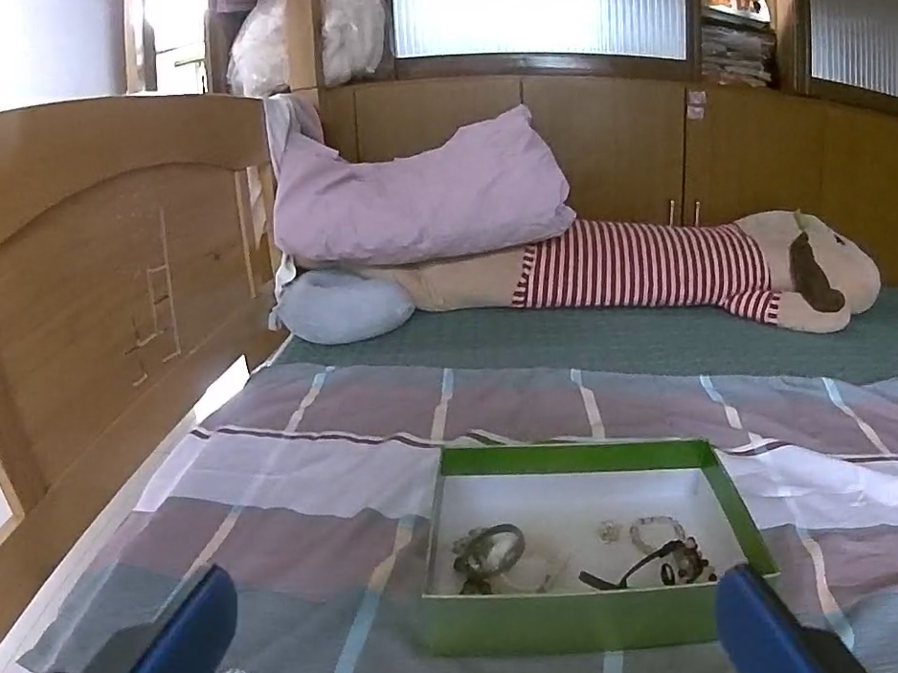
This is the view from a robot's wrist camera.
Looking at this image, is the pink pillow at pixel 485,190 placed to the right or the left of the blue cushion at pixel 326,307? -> right
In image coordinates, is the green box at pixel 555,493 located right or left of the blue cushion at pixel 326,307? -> right
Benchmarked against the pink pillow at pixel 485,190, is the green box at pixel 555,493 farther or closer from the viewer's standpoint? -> closer
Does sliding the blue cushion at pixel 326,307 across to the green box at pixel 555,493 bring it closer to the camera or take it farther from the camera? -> closer
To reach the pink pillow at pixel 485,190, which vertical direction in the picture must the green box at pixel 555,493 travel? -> up
